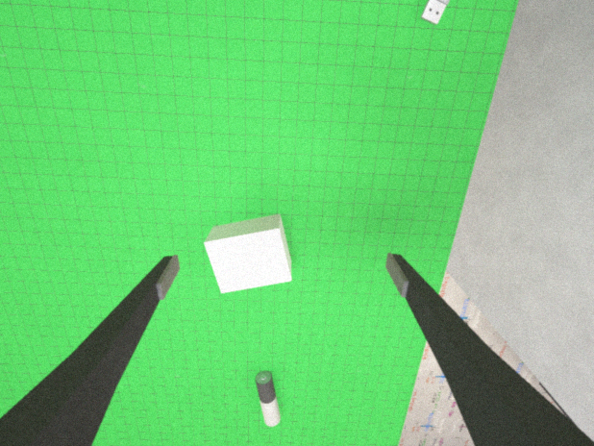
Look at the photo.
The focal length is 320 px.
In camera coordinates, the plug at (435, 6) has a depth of 8.5 in.
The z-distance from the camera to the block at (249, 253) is 10.1 in.
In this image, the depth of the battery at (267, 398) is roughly 13.4 in.
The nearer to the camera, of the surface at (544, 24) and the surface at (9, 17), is the surface at (9, 17).
